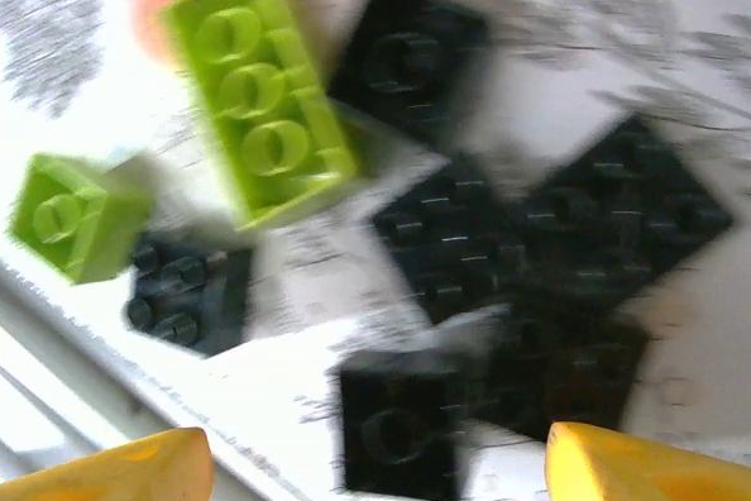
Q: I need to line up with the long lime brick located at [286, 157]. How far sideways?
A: Left: 23 mm.
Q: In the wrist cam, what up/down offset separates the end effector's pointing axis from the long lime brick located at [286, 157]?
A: Up: 42 mm.
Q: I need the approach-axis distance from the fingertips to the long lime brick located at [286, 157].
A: 57 mm.
